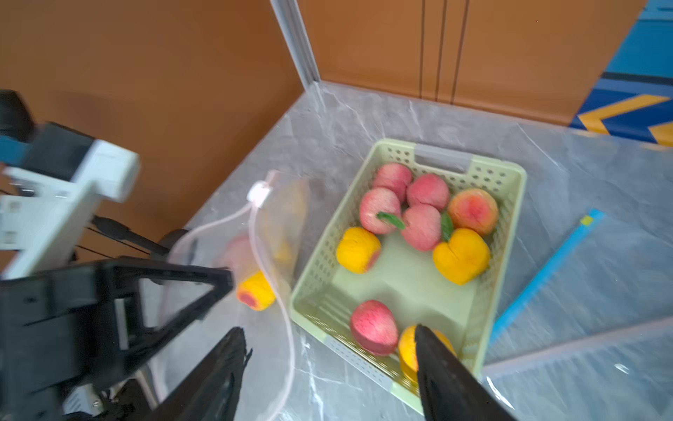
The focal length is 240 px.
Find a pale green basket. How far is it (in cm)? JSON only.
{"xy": [403, 281], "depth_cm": 34.9}
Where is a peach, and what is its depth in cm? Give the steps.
Position in the image: (473, 206)
Edges: (468, 228), (480, 189)
Span in the image = √((480 − 468)² + (228 − 189)²) = 41 px
Real span ≈ 5.3 cm
Depth = focal length × real span ÷ span in the image = 240 × 5.3 ÷ 41 = 31.0 cm
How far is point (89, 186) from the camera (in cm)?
14.3
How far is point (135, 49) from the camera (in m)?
0.415
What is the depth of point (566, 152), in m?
0.382
